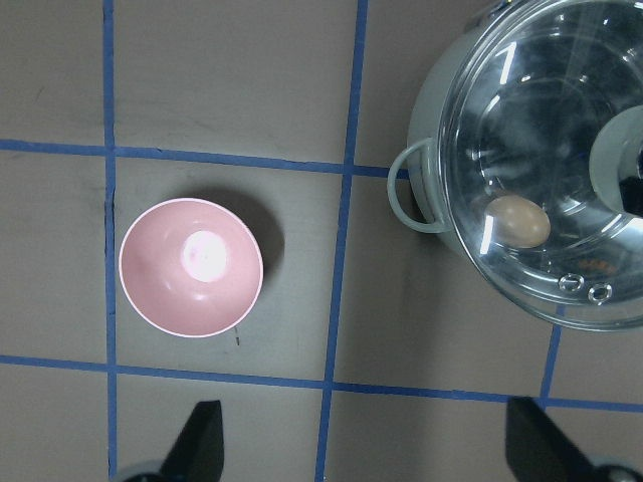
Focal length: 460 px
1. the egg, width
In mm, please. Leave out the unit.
44
